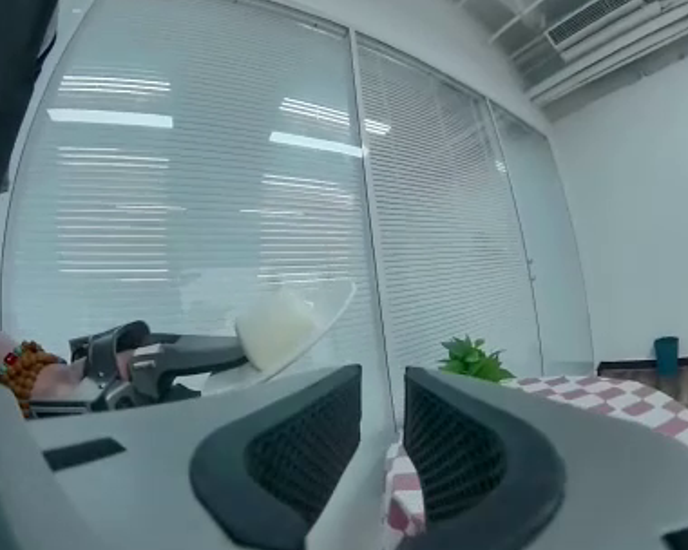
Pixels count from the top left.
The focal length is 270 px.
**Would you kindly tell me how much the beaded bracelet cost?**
Sorry, the photo can't show its price.

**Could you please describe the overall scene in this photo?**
The photo shows an indoor room with a large glass partition with blinds and ceiling lights reflected in it. Two dark, textured gripper fingers are in the foreground, and on the left a hand wearing a beaded bracelet is at another gripper-like device with a pale object at its tip. A green plant and a pink-and-white checkered surface are also visible.

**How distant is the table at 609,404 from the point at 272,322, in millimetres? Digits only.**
914

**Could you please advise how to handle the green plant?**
Please avoid squeezing its leaves, and move it gently from its base if you can reach it.

